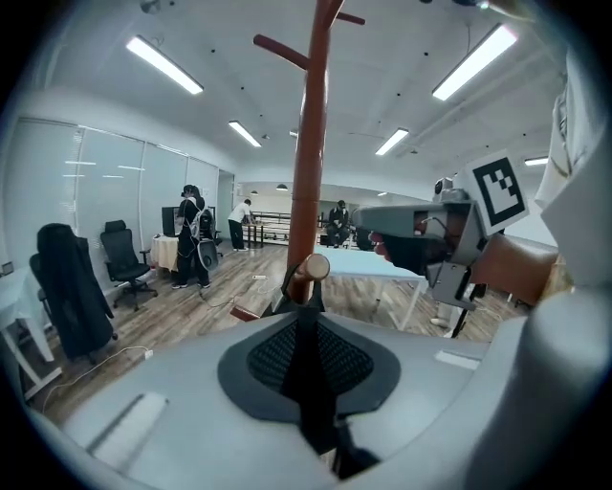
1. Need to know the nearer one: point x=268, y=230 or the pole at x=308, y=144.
pole at x=308, y=144
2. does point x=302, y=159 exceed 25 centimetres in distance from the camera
no
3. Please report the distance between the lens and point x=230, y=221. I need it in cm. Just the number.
352.9
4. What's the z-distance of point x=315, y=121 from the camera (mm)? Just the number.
133
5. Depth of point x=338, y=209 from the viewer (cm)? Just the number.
347.6
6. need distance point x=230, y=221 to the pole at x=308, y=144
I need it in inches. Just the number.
155.5
